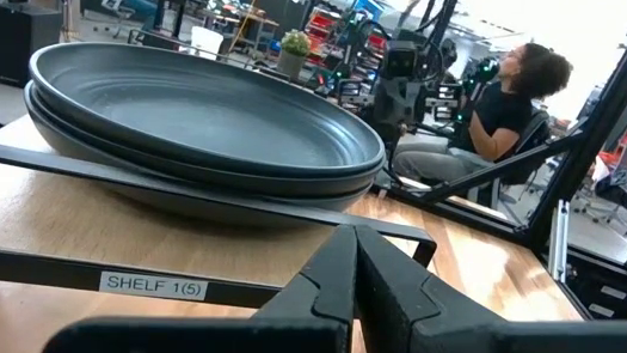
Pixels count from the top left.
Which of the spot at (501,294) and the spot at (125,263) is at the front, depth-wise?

The spot at (125,263).

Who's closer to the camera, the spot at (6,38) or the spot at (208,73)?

The spot at (208,73).

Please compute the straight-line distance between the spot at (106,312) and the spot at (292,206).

Approximately 227 millimetres.

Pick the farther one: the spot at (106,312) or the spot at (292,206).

The spot at (106,312).

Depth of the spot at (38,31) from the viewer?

Approximately 3277 millimetres.

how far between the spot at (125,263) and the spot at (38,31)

Approximately 4056 millimetres.

